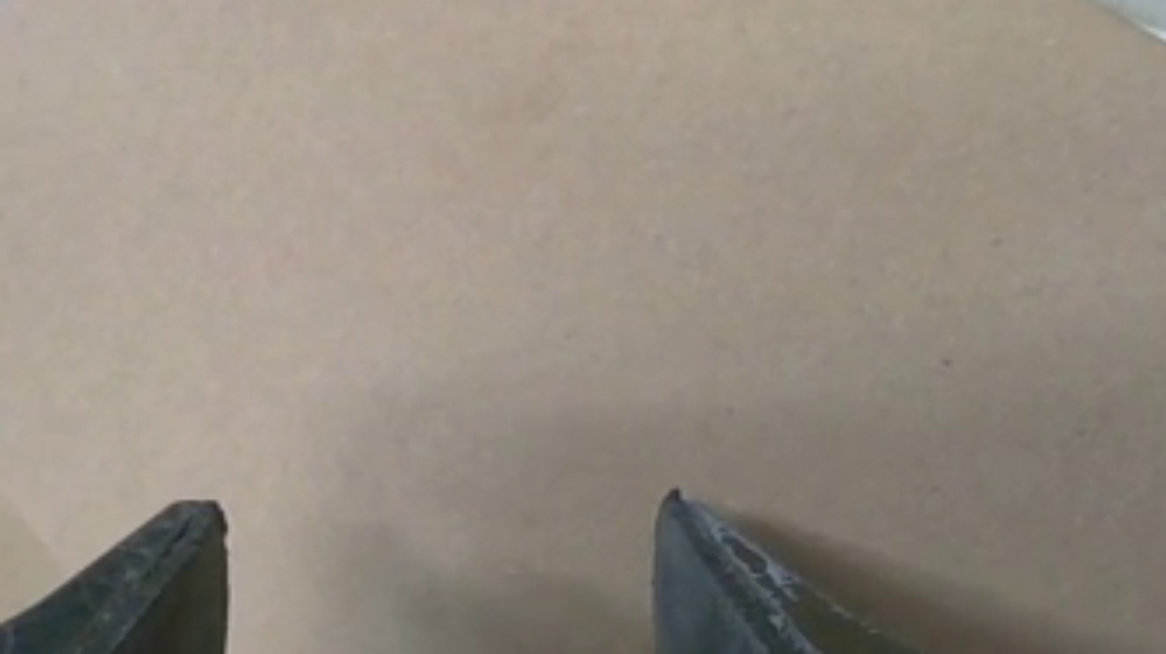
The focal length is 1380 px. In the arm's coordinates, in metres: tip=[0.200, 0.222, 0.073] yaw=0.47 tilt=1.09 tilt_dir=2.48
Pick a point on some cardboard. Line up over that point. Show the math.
Cardboard: pixel (470, 152)
Where the gripper would land: (518, 526)
Offset right in the image ~ -0.009 m
Offset up in the image ~ 0.046 m
Image right, in the arm's axes = (cos(yaw), sin(yaw)) = (cos(0.47), sin(0.47)) = (0.892, 0.453)
Image up, in the arm's axes = (-sin(yaw), cos(yaw)) = (-0.453, 0.892)
Move = offset right * image right + offset up * image up = -0.009 * (0.892, 0.453) + 0.046 * (-0.453, 0.892) = (-0.029, 0.037) m
Target = tip + move = (0.200, 0.222) + (-0.029, 0.037) = (0.171, 0.259) m
Length of the move = sqrt((-0.029)**2 + 0.037**2) = 0.047 m
Already lined up (within 0.02 m)? 0.047 >= 0.02, so no
